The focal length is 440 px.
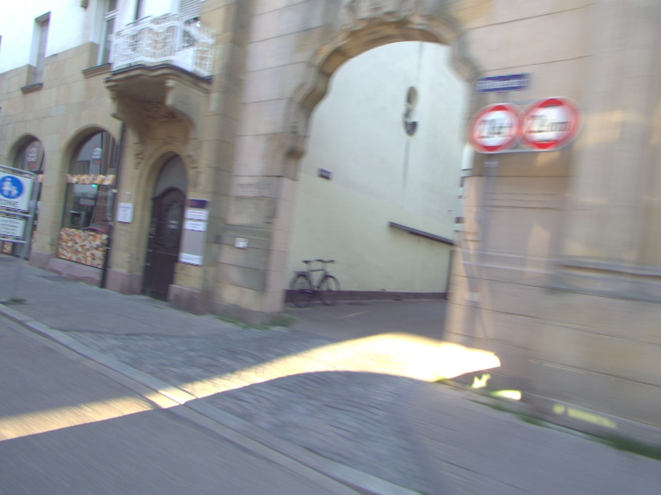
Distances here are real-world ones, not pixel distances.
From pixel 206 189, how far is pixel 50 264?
21.6ft

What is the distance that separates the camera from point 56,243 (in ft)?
40.2

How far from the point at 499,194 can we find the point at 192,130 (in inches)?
228

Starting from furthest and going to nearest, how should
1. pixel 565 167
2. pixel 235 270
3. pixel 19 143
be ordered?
pixel 19 143, pixel 235 270, pixel 565 167

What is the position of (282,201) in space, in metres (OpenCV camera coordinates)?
(-0.83, -0.78, 7.73)

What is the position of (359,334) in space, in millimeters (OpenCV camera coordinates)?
(529, 1502, 7751)

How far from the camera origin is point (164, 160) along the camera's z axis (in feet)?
31.4

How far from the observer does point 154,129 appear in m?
9.56

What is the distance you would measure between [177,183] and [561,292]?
8022 mm

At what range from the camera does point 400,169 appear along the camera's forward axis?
44.7 feet

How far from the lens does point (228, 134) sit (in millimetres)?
8338

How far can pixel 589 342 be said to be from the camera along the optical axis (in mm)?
4095

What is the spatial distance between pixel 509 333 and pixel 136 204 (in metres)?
8.08

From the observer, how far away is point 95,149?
42.3 feet

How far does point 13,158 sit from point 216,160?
10.5 metres

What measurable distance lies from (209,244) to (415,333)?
427 centimetres

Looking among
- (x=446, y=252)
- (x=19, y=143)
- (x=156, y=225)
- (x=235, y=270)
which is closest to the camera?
(x=235, y=270)

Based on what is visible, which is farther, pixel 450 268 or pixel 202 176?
pixel 450 268

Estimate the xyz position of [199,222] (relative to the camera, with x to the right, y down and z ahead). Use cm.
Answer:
(-240, -44, 823)

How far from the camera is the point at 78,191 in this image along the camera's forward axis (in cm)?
1263

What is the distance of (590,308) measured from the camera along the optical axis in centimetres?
412

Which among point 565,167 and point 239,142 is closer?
point 565,167

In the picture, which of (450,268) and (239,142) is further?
(450,268)
